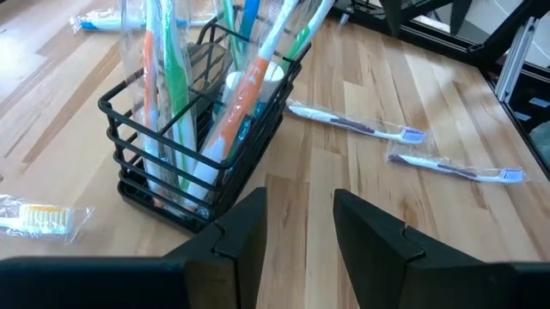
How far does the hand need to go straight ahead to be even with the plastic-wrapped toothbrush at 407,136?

235 mm.

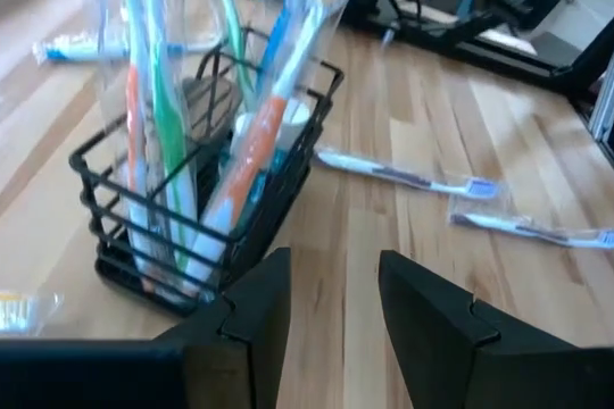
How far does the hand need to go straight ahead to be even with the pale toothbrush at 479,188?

236 mm.

